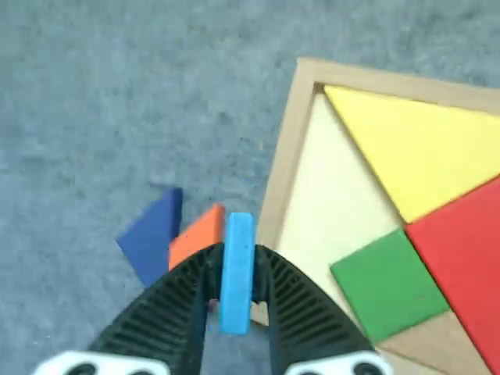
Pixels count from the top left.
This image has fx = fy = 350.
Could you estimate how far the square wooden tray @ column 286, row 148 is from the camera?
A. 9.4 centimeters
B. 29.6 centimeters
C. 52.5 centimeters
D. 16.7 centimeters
D

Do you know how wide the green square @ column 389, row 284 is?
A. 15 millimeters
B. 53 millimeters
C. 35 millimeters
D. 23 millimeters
C

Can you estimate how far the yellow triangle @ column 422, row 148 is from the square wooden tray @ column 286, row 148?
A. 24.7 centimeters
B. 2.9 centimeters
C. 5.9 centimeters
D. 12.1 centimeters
C

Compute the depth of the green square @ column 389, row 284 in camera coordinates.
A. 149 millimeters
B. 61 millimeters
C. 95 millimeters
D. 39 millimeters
A

